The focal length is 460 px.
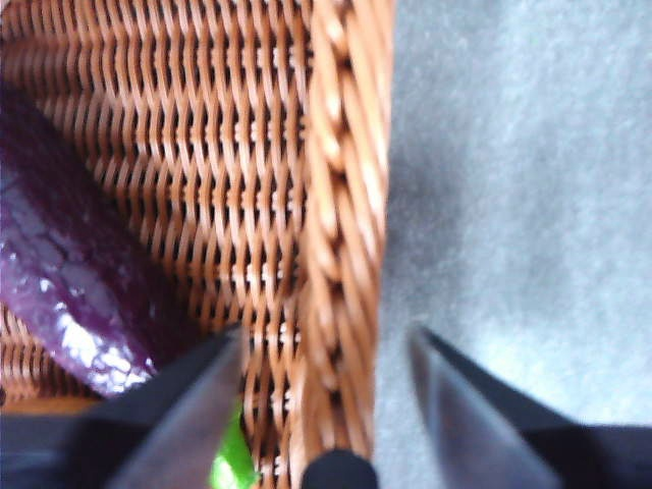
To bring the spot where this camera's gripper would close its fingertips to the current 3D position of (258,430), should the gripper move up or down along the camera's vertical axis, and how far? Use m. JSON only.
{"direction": "down", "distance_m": 0.034}

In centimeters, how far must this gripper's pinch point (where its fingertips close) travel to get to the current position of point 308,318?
2.7

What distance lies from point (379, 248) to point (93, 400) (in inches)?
4.15

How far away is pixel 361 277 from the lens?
3.67 inches

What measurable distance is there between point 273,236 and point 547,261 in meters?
0.083

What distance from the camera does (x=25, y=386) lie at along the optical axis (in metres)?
0.164

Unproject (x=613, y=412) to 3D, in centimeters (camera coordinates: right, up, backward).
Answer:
(8.2, -5.0, -13.6)

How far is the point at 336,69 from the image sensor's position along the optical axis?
0.307ft

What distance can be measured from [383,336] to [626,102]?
0.321 feet

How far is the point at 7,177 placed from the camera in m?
0.122

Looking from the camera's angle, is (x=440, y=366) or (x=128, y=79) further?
(x=128, y=79)

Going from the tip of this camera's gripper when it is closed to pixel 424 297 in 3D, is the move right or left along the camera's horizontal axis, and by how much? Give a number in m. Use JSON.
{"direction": "right", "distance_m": 0.029}

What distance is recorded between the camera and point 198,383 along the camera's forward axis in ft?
0.301

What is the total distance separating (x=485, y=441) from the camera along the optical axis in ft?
0.283

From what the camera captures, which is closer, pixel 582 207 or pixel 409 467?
pixel 582 207

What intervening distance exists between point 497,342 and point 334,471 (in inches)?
3.12

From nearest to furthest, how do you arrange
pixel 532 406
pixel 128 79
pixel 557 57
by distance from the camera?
pixel 532 406
pixel 557 57
pixel 128 79

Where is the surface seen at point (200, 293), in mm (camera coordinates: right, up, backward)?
(-43, -16, -149)

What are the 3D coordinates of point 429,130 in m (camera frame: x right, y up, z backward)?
(0.029, 0.034, -0.141)

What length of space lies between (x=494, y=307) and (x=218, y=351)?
0.084 m

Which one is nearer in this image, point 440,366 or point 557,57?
point 440,366

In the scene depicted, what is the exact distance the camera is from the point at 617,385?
0.442 feet

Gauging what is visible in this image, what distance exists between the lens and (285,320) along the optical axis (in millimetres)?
148

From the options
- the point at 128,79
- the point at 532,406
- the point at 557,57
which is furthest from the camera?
the point at 128,79

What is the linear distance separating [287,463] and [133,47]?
0.144m

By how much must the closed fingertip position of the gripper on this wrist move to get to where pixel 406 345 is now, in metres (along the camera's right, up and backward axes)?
(0.024, -0.008, -0.017)

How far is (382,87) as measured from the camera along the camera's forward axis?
0.088 metres
